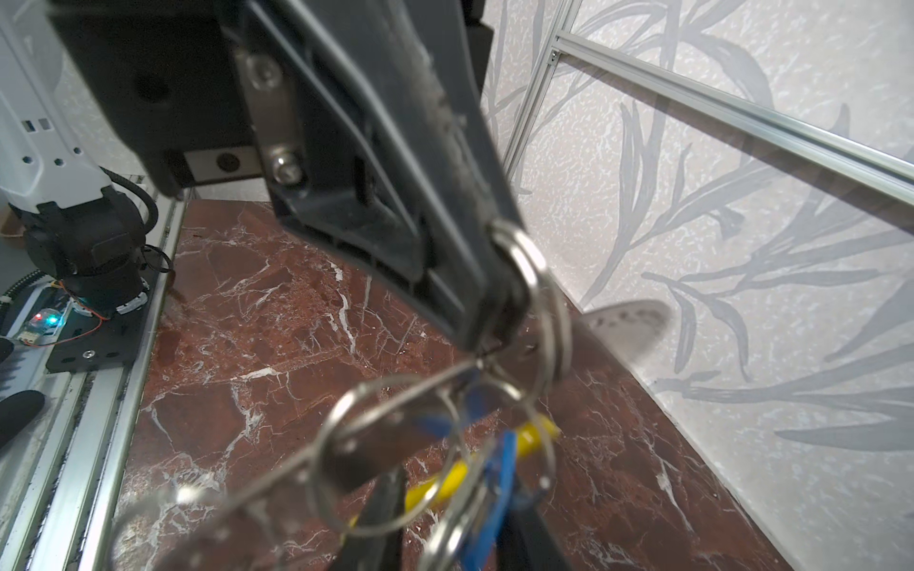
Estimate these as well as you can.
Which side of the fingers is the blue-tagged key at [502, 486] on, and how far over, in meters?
right 0.015 meters
